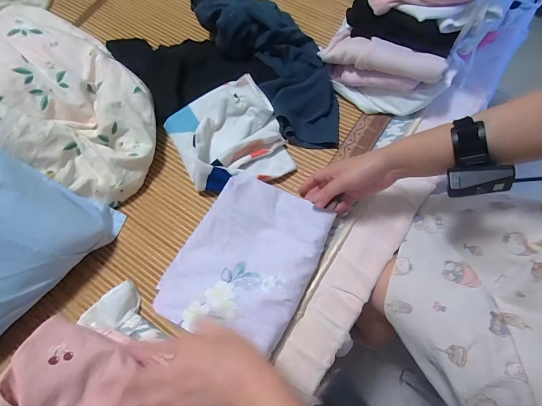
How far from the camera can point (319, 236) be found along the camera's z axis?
0.476 metres

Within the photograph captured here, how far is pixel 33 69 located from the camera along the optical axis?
1.790 ft

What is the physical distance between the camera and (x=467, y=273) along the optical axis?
0.439m

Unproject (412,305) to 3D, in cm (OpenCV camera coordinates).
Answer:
(21.2, 15.4, 45.0)

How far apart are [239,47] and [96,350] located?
1.865 feet

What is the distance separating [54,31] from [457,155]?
71.3cm

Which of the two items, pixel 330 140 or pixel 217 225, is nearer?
pixel 217 225

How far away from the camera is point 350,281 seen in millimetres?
480

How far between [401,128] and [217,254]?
0.399m

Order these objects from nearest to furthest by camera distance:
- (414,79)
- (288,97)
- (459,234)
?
1. (459,234)
2. (414,79)
3. (288,97)

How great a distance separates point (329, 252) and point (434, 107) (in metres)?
0.335

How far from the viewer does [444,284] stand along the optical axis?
44.7cm

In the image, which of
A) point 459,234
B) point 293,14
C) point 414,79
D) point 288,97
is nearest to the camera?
point 459,234

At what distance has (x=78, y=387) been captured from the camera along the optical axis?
0.370m

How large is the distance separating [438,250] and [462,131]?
19.4cm

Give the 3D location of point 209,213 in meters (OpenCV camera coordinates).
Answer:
(-0.105, 0.019, 0.550)

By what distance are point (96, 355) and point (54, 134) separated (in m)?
0.355

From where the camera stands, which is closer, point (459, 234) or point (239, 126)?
point (459, 234)

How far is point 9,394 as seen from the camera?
0.348 m

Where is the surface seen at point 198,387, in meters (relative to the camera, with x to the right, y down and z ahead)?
(-0.070, 0.179, 0.305)

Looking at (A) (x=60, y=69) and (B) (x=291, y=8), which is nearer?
(A) (x=60, y=69)

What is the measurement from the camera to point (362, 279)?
482mm

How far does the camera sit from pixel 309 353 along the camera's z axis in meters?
0.455
